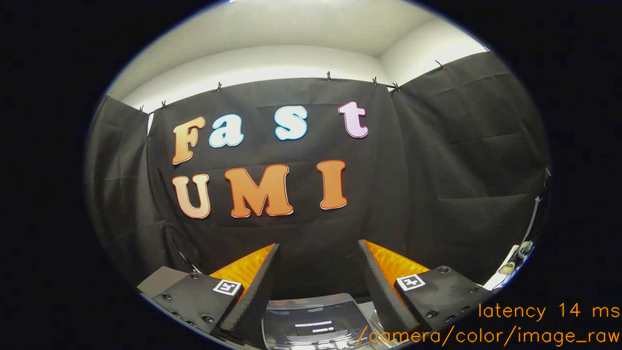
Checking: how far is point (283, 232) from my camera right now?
Point (283, 232) sits about 912 millimeters away.

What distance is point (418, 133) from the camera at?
Maybe 1058 millimeters.

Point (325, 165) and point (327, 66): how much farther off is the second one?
Roughly 243 millimeters farther from the camera.

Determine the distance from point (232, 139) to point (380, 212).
The distance is about 1139 millimeters.

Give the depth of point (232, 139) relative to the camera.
Roughly 955 millimeters.

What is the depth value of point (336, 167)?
Close to 998 millimeters.

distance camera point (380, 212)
I'd estimate 1008 millimeters.

